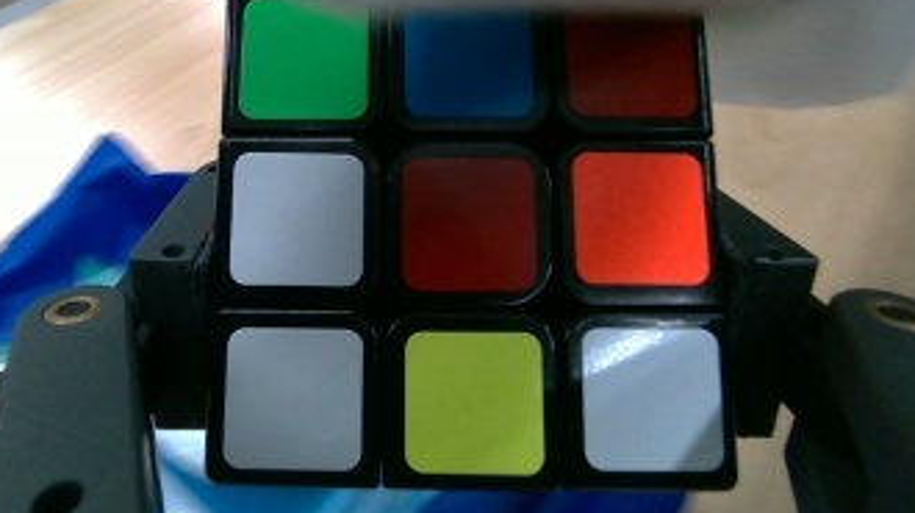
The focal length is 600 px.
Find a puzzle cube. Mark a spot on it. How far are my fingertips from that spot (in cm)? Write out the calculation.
Where the fingertips would meet: at (431, 220), depth ≈ 11.2 cm
Puzzle cube: at (469, 234), depth ≈ 7.2 cm
Ahead = object depth − fingertip depth = 7.2 − 11.2 = -4.0 cm
Right of the fingertips ≈ 0.1 cm
Down from the fingertips ≈ -0.1 cm
Distance = √(ahead² + right² + down²) = √((-4.0)² + 0.1² + (-0.1)²) = 4.0 cm
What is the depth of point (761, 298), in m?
0.070
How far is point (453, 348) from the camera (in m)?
0.071
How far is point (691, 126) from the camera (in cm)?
7.2
